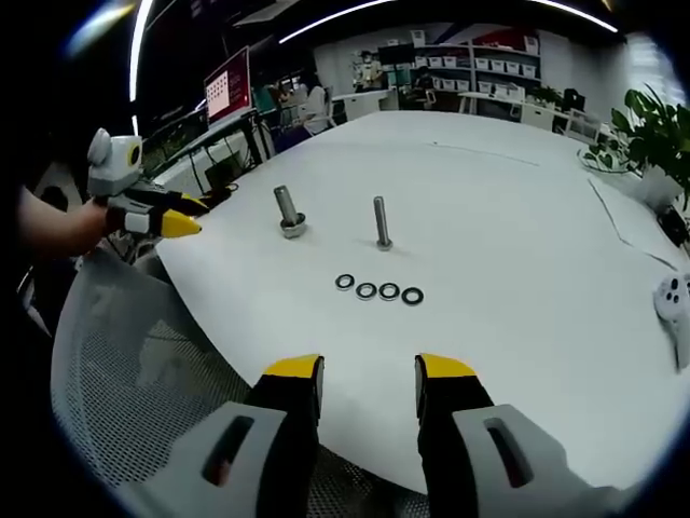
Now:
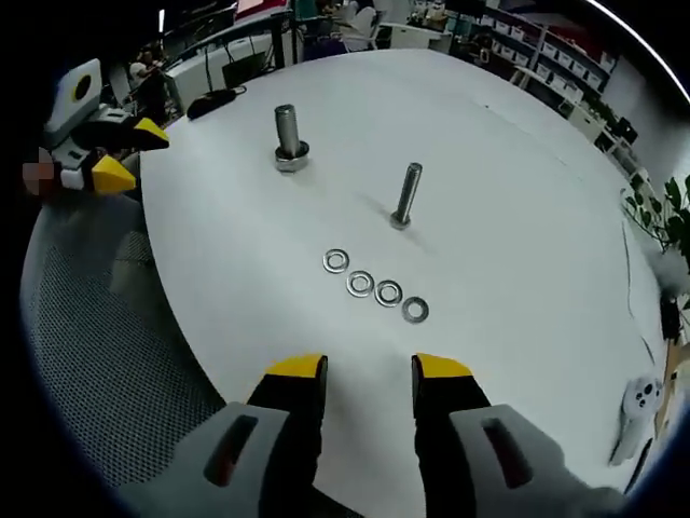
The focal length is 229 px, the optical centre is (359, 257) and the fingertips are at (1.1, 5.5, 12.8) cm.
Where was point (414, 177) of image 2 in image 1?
[379, 206]
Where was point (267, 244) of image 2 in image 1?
[289, 285]
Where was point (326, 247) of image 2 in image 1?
[335, 276]
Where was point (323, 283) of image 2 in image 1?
[337, 298]
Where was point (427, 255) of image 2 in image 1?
[414, 261]
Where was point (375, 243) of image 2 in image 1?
[370, 263]
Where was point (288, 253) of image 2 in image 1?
[306, 286]
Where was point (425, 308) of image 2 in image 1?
[420, 293]
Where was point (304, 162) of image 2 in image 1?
[303, 227]
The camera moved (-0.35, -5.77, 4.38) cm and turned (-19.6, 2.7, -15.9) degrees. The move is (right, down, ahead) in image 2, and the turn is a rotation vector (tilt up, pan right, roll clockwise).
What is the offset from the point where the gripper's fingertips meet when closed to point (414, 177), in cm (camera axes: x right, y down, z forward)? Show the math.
Match in image 1: (379, 206)
Lens distortion: small
With the camera's turn undone = (379, 206) rotated by (19.6, -2.7, 15.9) degrees = (397, 122)
Shift in y = 122 - 177 = -55 px
Pixels from centre = 122 - 257 = -135 px
Depth = (focal length * move down - pixels from centre * move ahead) / shift = (229 * (-5.77) - (-135) * 4.38) / (-55) = (-1321.33 - (-591.3)) / (-55) = -730.03 / (-55) = 13.3 cm
Right of the camera: about 3.4 cm
Down from the camera: about -5.0 cm
Offset = (right, down, depth) - fingertips = (3.4, -5.0, 13.3) - (1.1, 5.5, 12.8) = (2.3, -10.5, 0.5) cm
If I closed now, would that point be between the fingertips? no
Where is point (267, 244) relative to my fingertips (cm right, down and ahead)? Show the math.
Match in image 1: (289, 285)
Lens distortion: small
With the camera's turn undone = (289, 285) rotated by (19.6, -2.7, 15.9) degrees = (281, 183)
Shift in y = 183 - 244 = -61 px
Pixels from centre = 183 - 257 = -74 px
Depth = (focal length * move down - pixels from centre * move ahead) / shift = (229 * (-5.77) - (-74) * 4.38) / (-61) = (-1321.33 - (-324.12)) / (-61) = -997.21 / (-61) = 16.3 cm
Right of the camera: about -6.9 cm
Down from the camera: about -1.0 cm
Offset = (right, down, depth) - fingertips = (-6.9, -1.0, 16.3) - (1.1, 5.5, 12.8) = (-8.0, -6.5, 3.5) cm
If I closed now, would that point be between the fingertips? no
